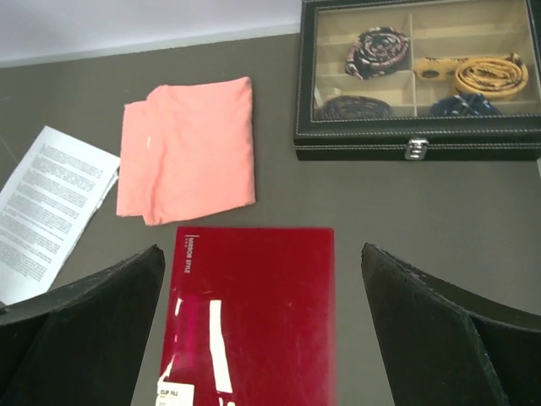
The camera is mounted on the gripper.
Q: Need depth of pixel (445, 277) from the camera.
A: 0.444 metres
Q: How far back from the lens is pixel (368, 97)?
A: 0.473 metres
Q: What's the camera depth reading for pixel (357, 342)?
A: 0.440 metres
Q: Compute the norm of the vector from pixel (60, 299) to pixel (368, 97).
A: 0.471 metres
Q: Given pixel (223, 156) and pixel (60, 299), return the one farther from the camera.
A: pixel (223, 156)
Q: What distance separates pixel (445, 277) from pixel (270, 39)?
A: 0.501 metres
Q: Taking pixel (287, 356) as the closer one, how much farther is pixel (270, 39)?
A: 0.164 metres
